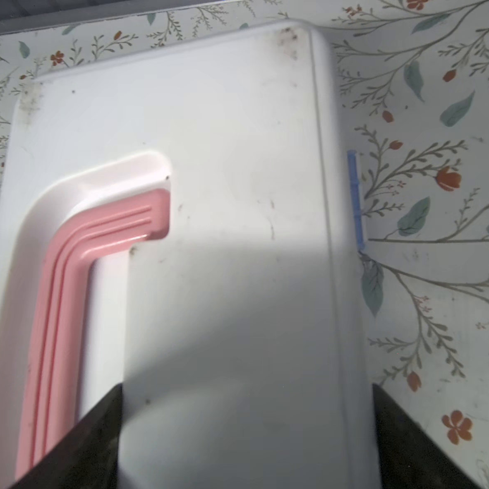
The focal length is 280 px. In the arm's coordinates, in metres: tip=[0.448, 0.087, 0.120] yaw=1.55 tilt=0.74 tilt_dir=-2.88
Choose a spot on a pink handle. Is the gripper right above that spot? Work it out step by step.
Pink handle: pixel (107, 228)
Going straight down, the gripper lands at: (245, 401)
Offset right in the picture ≈ -0.047 m
Offset up in the picture ≈ 0.055 m
Picture right, in the arm's axes = (cos(yaw), sin(yaw)) = (cos(1.55), sin(1.55)) = (0.021, 1.000)
Picture up, in the arm's axes = (-sin(yaw), cos(yaw)) = (-1.000, 0.021)
Move = offset right × picture right + offset up × picture up = -0.047 × (0.021, 1.000) + 0.055 × (-1.000, 0.021) = (-0.056, -0.046) m
New position = tip + move = (0.448, 0.087) + (-0.056, -0.046) = (0.392, 0.041) m
Distance to move = √((-0.056)² + (-0.046)²) = 0.072 m
Lined up (within 0.02 m)? 0.072 ≥ 0.02, so no
